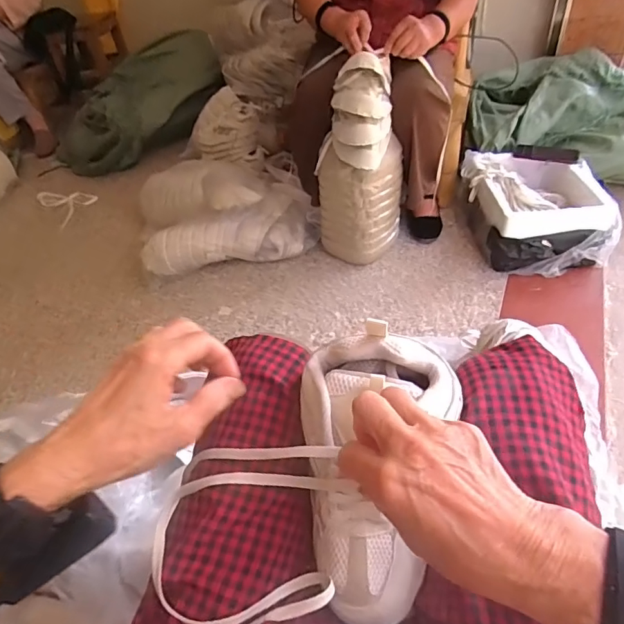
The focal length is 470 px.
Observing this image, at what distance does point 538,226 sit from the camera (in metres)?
1.090

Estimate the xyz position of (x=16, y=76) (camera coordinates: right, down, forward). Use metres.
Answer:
(-1.235, -0.983, 1.965)

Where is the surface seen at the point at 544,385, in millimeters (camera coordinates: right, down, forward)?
(186, 58, 376)

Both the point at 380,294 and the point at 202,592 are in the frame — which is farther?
the point at 380,294

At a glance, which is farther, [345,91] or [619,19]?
[619,19]

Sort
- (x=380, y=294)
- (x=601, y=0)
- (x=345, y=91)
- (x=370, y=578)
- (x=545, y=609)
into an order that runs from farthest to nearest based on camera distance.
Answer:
(x=601, y=0) > (x=380, y=294) > (x=345, y=91) > (x=370, y=578) > (x=545, y=609)

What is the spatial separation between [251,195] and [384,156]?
15.79 inches

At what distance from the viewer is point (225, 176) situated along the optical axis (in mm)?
1326

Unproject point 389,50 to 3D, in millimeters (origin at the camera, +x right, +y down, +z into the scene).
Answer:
(166, -561, 1009)

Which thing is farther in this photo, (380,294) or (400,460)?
(380,294)

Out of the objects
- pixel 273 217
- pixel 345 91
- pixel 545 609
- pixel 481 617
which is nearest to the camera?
pixel 545 609

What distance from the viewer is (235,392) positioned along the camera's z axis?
13.63 inches

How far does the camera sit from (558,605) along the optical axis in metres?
0.226

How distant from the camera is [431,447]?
0.264m

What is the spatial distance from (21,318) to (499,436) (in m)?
1.254

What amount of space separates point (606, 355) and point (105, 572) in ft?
3.196

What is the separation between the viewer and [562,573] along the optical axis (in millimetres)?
230

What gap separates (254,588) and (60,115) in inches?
93.47

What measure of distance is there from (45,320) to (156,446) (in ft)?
3.590

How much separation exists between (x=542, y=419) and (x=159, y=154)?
1830 millimetres

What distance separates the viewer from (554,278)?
3.770ft

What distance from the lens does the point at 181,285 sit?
49.45 inches

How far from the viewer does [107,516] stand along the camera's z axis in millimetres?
312
